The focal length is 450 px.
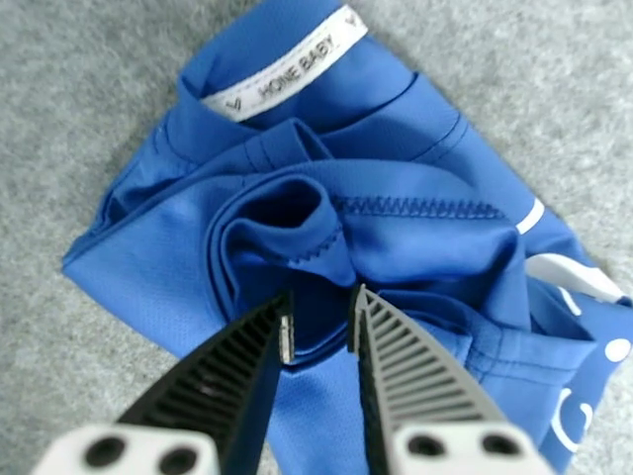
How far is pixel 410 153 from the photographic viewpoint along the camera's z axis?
0.15m

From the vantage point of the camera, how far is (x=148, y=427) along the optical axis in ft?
0.26

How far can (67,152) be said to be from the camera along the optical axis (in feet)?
0.52

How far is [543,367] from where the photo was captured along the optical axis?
139 millimetres

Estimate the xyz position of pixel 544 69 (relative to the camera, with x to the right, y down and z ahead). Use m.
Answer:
(0.086, -0.064, 0.169)

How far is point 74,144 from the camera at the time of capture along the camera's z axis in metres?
0.16

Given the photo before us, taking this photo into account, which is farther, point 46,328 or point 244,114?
point 46,328

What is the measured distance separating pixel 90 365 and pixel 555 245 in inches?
7.23

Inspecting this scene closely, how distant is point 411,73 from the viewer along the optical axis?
14.4 cm

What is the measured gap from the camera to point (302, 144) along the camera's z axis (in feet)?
0.45

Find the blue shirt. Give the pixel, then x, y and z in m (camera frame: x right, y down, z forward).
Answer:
[297, 217], at (-0.006, -0.006, 0.134)

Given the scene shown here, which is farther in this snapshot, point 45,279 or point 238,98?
point 45,279

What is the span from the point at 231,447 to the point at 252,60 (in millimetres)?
102

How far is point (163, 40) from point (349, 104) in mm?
71

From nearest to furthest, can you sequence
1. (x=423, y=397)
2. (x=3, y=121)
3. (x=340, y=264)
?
(x=423, y=397)
(x=340, y=264)
(x=3, y=121)

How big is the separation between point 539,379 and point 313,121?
0.11 metres

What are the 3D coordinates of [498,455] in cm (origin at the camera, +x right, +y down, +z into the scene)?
(3.0, 3.5, 7.3)

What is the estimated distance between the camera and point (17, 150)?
15.7 centimetres
